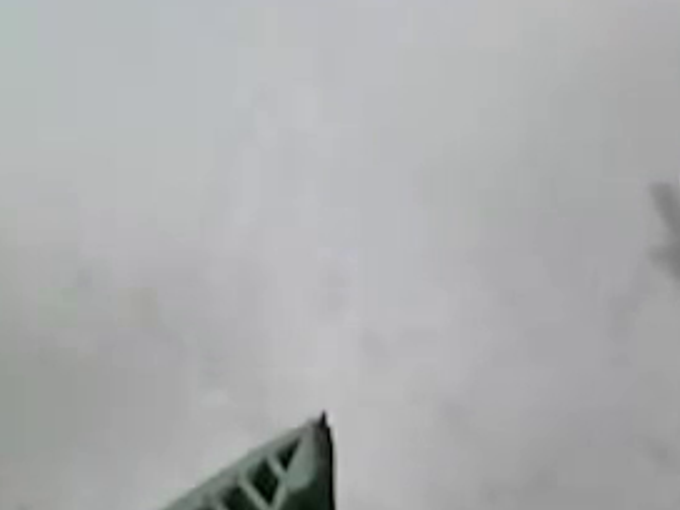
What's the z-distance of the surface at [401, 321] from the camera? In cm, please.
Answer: ~22.5 centimetres
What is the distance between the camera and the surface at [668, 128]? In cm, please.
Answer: ~24.0 centimetres
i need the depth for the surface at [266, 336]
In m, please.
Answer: ~0.223 metres
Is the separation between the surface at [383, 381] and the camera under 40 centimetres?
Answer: yes
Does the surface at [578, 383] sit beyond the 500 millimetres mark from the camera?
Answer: no
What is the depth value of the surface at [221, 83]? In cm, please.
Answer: ~24.0 centimetres
